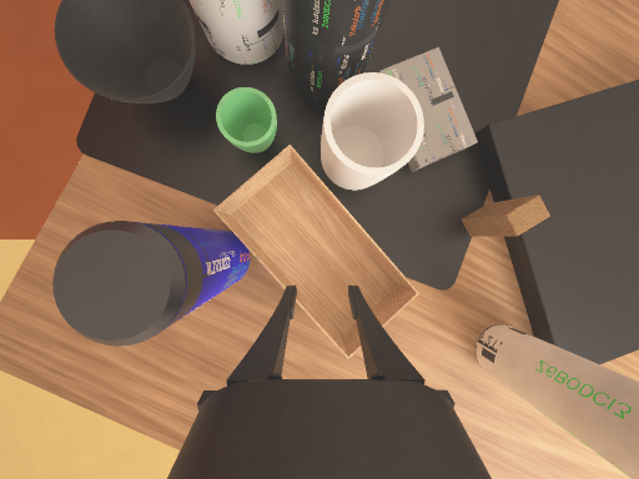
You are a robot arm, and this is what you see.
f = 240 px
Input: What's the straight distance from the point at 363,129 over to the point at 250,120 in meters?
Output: 0.109
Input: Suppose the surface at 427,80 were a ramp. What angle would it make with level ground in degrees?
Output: 0
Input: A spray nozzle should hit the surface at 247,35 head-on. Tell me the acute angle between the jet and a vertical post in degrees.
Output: 90
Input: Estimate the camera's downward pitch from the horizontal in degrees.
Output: 86
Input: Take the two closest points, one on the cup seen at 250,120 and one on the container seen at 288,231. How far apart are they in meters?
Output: 0.016
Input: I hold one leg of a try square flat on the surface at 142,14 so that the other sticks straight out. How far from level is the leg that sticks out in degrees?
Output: 32
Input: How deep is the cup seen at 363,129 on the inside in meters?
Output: 0.064
